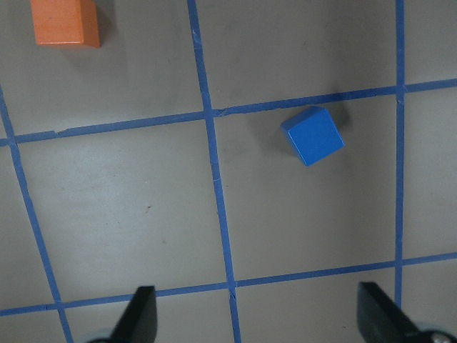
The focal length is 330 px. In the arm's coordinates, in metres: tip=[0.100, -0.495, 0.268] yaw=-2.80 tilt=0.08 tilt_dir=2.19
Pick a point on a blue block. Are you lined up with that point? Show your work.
Blue block: at (312, 136)
Spot straight below the gripper: (234, 176)
Offset right in the picture: about 0.084 m
Offset up in the picture: about 0.055 m
Picture right, in the arm's axes = (cos(yaw), sin(yaw)) = (cos(-2.80), sin(-2.80)) = (-0.942, -0.335)
Picture up, in the arm's axes = (-sin(yaw), cos(yaw)) = (0.335, -0.942)
Move = offset right * picture right + offset up * picture up = 0.084 * (-0.942, -0.335) + 0.055 * (0.335, -0.942) = (-0.061, -0.080) m
Target = tip + move = (0.100, -0.495) + (-0.061, -0.080) = (0.039, -0.575) m
Distance to move = sqrt((-0.061)^2 + (-0.080)^2) = 0.101 m
Lined up (within 0.02 m)? 0.101 >= 0.02, so no
